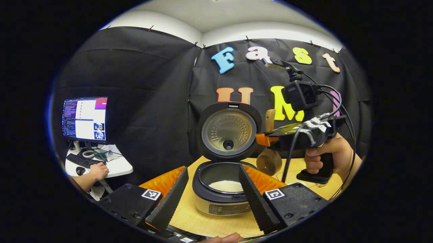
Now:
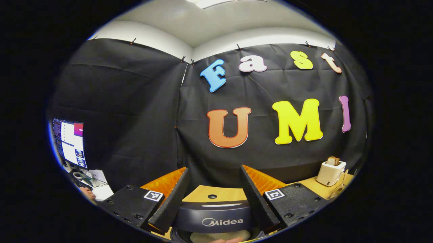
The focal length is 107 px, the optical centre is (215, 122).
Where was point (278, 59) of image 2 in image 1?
[280, 52]
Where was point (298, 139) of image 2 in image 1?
[290, 118]
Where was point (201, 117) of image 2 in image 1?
[211, 93]
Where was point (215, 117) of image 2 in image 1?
[223, 93]
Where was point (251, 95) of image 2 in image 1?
[254, 78]
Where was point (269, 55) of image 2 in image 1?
[273, 48]
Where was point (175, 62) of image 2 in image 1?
[188, 46]
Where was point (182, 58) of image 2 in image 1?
[195, 43]
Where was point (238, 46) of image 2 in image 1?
[246, 37]
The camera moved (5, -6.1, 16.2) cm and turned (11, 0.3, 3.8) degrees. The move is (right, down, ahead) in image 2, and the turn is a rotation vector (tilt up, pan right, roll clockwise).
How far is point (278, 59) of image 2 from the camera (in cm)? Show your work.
Same point in image 1: (280, 52)
Lens distortion: too large to triangulate
Depth by eye ≈ 59.3 cm
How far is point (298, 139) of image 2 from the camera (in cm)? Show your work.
Same point in image 1: (290, 118)
Lens distortion: too large to triangulate
Depth by eye ≈ 49.6 cm
